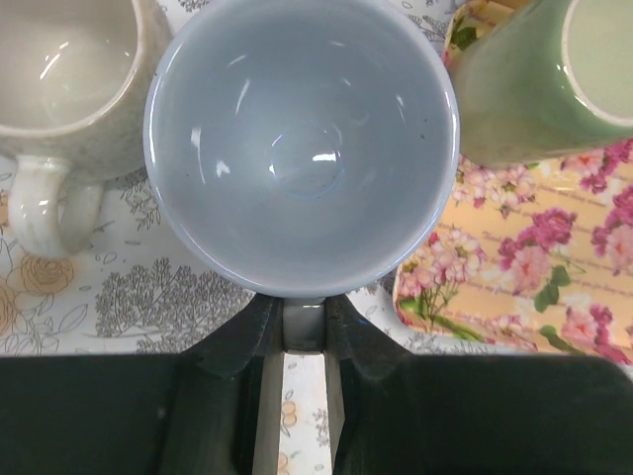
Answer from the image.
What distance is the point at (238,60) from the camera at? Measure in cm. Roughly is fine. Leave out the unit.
11

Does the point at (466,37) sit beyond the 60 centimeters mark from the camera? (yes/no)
no

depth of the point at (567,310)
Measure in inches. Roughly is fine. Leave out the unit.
11

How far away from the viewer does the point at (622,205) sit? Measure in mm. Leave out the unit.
285

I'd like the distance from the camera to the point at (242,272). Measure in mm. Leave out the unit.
106

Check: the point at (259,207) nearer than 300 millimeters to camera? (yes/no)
yes

